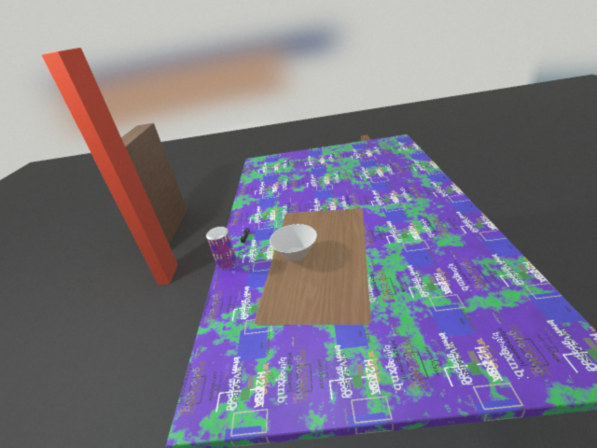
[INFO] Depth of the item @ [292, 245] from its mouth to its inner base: 0.063 meters
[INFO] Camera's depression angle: 33°
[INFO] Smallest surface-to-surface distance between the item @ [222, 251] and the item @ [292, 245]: 0.116 meters
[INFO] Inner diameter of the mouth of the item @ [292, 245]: 0.141 meters
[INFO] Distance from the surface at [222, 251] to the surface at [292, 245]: 0.222 meters
